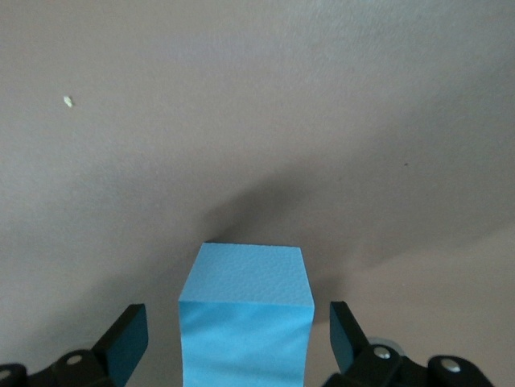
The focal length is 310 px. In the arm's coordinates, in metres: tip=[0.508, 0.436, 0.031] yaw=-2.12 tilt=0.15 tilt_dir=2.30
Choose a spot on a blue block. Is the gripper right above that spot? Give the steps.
Blue block: at (245, 315)
Spot straight below the gripper: (239, 308)
Error right in the image ≈ 0.006 m
Error up in the image ≈ 0.017 m, ignoring height (the point only appears below the landing spot because of the viewpoint)
Image right, in the arm's axes = (cos(yaw), sin(yaw)) = (cos(-2.12), sin(-2.12)) = (-0.522, -0.853)
Image up, in the arm's axes = (-sin(yaw), cos(yaw)) = (0.853, -0.522)
Move = error right × image right + error up × image up = 0.006 × (-0.522, -0.853) + 0.017 × (0.853, -0.522) = (0.011, -0.014) m
New position = tip + move = (0.508, 0.436) + (0.011, -0.014) = (0.519, 0.422) m
Length of the move = √(0.011² + (-0.014)²) = 0.018 m
Lined up (within 0.02 m)? 0.018 < 0.02, so yes
